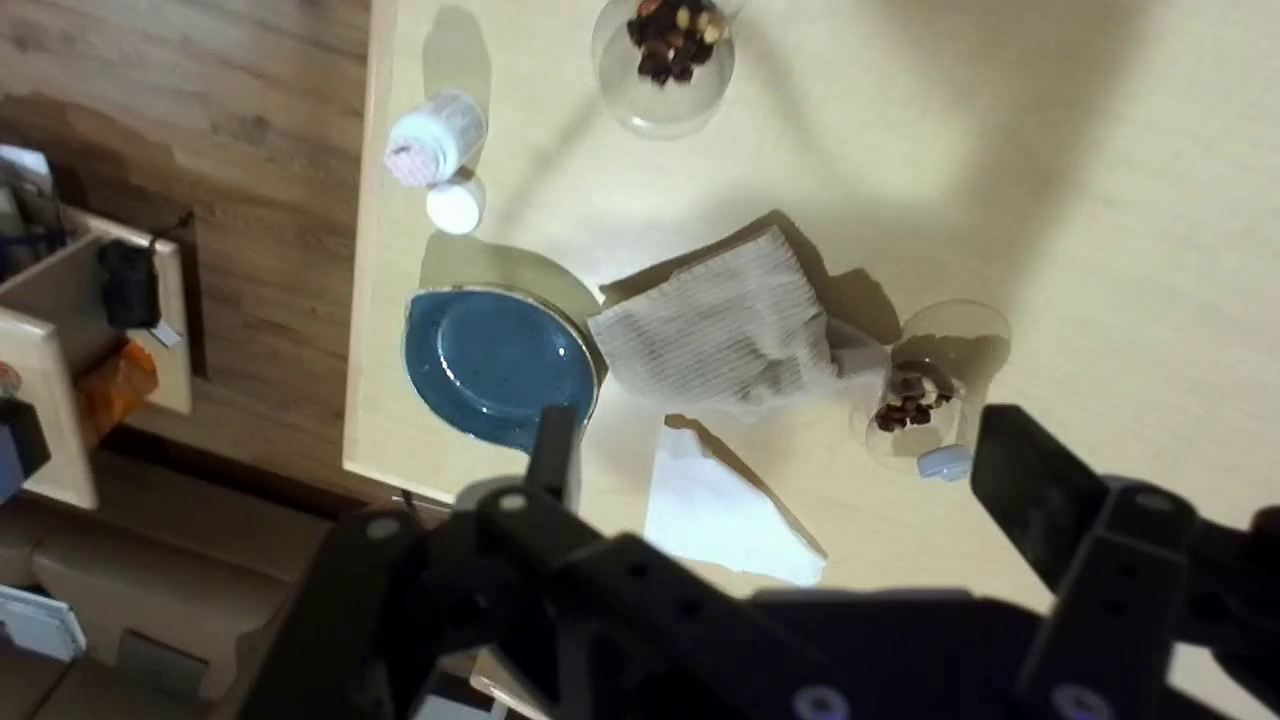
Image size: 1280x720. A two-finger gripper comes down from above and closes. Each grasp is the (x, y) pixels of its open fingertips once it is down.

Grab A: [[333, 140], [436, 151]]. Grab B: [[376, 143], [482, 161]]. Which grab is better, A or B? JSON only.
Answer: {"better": "B", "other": "finger_hits_object"}

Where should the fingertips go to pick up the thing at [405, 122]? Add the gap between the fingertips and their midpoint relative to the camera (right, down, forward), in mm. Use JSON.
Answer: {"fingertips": [[392, 104], [464, 185]], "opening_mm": 69, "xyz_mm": [-147, -149, 506]}

